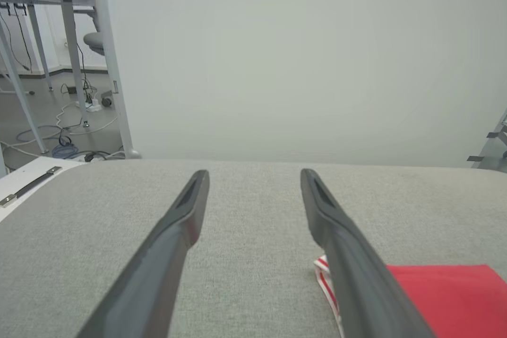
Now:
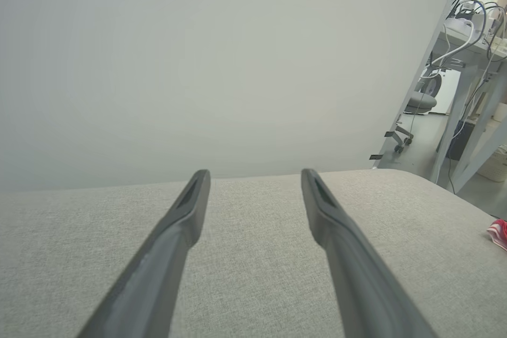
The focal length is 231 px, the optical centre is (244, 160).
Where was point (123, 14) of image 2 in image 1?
[252, 35]
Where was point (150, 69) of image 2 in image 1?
[267, 75]
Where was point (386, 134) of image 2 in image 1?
[489, 135]
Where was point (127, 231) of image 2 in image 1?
[266, 188]
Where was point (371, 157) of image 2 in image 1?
[469, 158]
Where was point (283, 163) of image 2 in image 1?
[371, 157]
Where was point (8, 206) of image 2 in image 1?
[189, 167]
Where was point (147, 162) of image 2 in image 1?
[254, 149]
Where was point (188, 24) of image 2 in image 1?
[300, 38]
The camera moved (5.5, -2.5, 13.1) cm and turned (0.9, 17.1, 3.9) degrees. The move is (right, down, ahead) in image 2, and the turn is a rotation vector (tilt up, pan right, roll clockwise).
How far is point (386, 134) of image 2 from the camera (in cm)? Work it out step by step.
In image 1: (489, 135)
Lens distortion: too large to triangulate
Depth ≈ 80.9 cm
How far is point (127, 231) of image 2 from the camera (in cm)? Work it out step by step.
In image 1: (266, 188)
Lens distortion: small
Corrected for the turn = (266, 188) rotated by (-0.9, -17.1, -3.9) degrees = (198, 193)
Disparity in x = 198 − 127 = 71 px
Pixels from centre = 198 − 244 = -46 px
Depth = (focal length × move right − pixels from centre × move ahead) / disparity = (231 × 5.5 − (-46) × 13.1) / 71 = (1270.5 − (-602.6)) / 71 = 1873.1 / 71 = 26.4 cm
